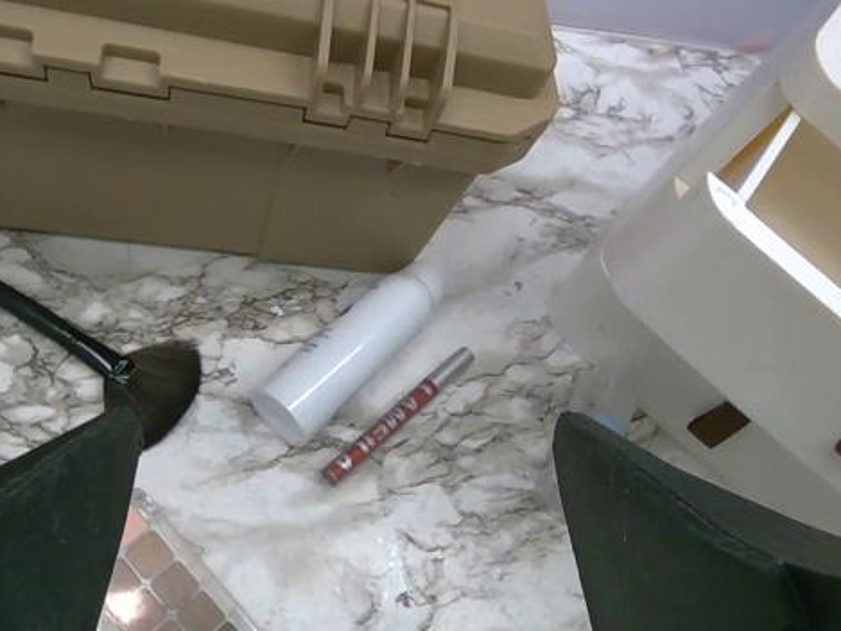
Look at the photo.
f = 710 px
Measured across, the pale tube comes to 4.2cm.
Physically, the pale tube is about 15.3cm in length.
Of the pair the closed tan case and the slim red-lettered stick, the one farther out is the slim red-lettered stick.
Checking the white drawer box against the loose brush, the farther from the camera turns out to be the loose brush.
Straight-line distance, the marble desk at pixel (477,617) to the pale tube at pixel (345,357): 17.2cm.
